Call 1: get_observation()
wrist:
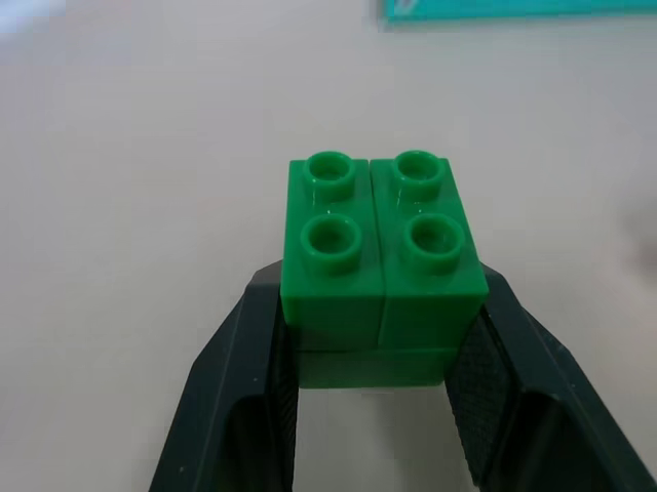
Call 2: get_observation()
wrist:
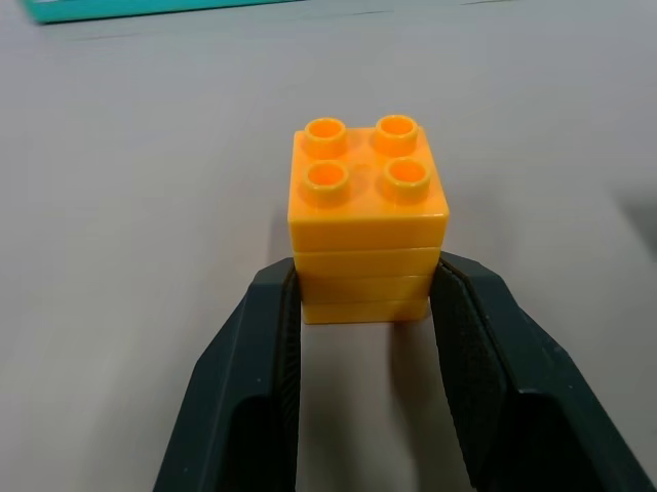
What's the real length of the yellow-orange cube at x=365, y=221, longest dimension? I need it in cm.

4.7 cm

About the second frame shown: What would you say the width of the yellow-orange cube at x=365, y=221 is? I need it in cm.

3.1 cm

